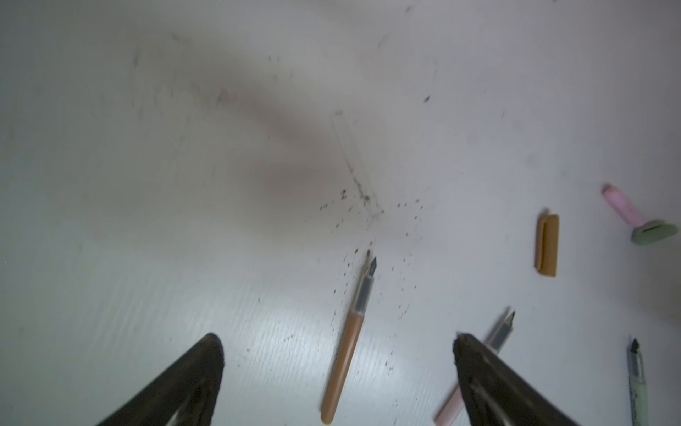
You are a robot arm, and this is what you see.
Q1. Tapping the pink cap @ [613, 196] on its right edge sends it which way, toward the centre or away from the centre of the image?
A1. toward the centre

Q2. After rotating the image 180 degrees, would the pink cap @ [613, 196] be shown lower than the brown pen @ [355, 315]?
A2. yes

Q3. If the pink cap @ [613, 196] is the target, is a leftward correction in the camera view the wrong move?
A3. yes

